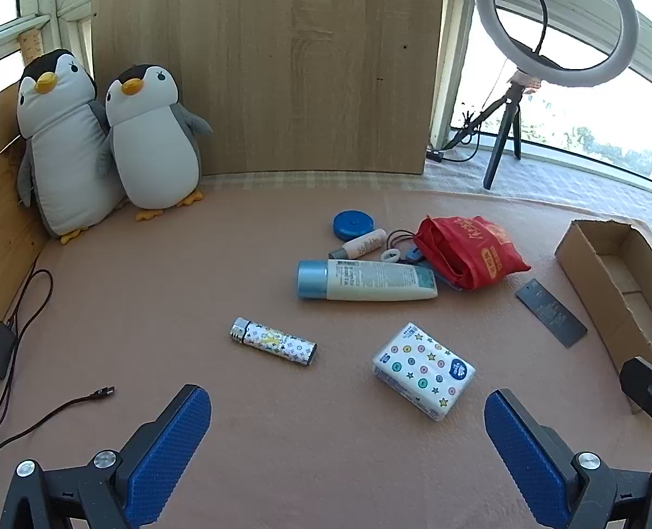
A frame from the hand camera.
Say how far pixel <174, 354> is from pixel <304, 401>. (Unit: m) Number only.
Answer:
0.137
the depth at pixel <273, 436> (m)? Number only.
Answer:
0.242
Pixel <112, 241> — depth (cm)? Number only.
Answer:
40.9
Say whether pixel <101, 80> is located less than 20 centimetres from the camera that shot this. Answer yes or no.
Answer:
no
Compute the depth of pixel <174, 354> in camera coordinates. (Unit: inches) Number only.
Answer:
11.5
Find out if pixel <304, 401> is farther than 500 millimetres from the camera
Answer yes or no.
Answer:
no
